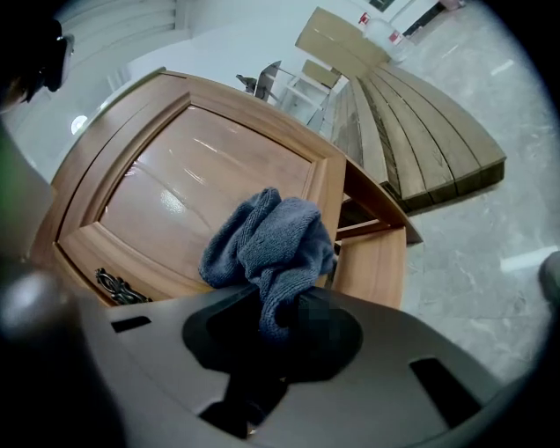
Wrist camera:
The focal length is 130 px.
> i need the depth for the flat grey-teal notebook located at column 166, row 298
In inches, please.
not in frame
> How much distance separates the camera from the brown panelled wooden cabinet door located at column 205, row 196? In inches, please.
4.3
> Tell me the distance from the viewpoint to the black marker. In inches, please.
not in the image
